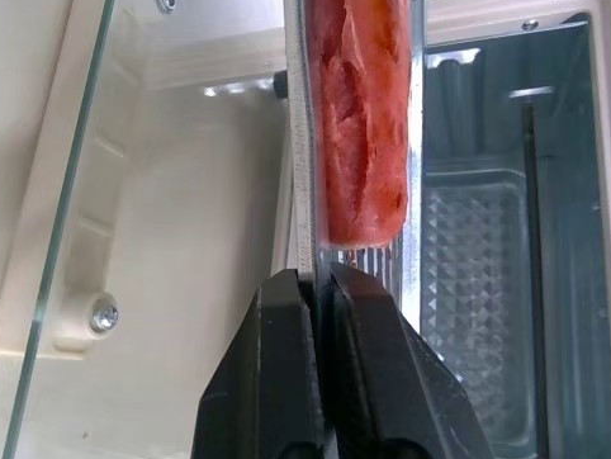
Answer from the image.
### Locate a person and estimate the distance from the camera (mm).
I'd need a view that shows the person, and this one doesn't.

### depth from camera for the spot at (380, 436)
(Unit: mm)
Along the camera's viewing axis, the spot at (380, 436) is 56 millimeters out.

